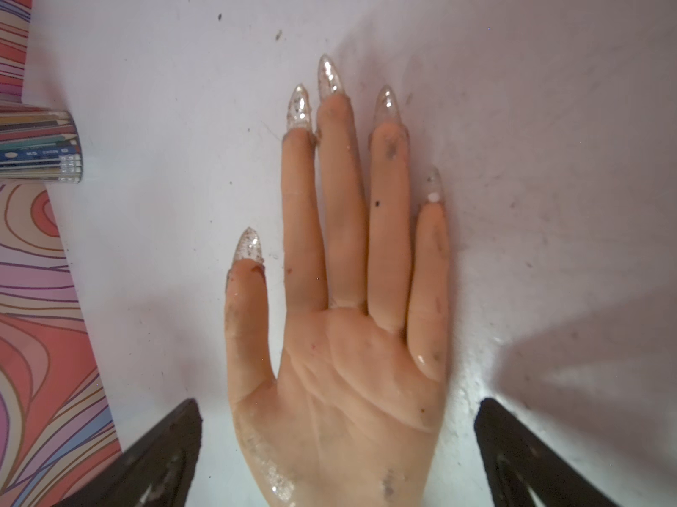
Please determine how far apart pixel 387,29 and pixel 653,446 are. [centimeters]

approx 14.8 cm

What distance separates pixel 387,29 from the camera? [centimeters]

Maybe 10.2 cm.

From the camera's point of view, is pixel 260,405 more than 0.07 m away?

yep

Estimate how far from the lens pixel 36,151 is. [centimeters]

It's about 32.6 cm away.

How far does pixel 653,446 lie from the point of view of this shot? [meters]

The camera is 0.079 m from pixel 653,446.

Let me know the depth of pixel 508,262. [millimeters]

I'd estimate 93 mm.

